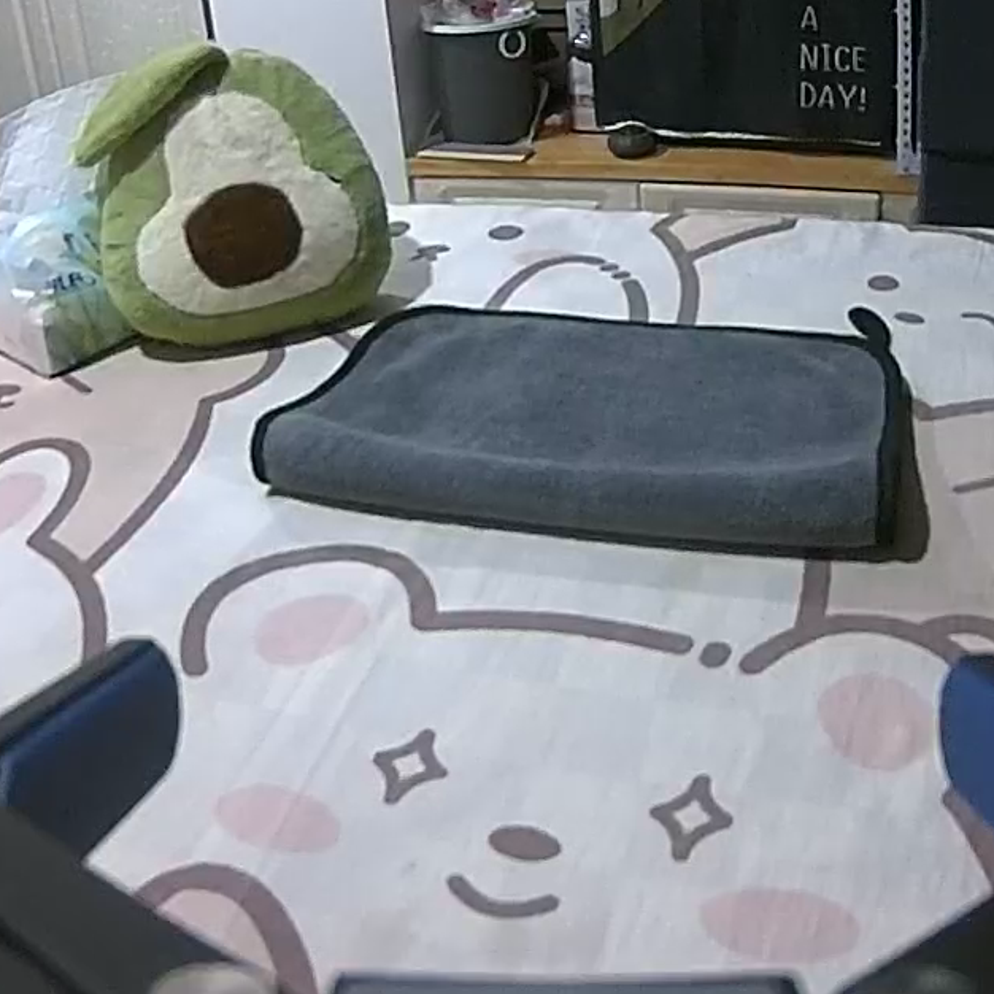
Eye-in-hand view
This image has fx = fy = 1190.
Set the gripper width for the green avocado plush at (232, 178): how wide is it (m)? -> 0.170 meters.
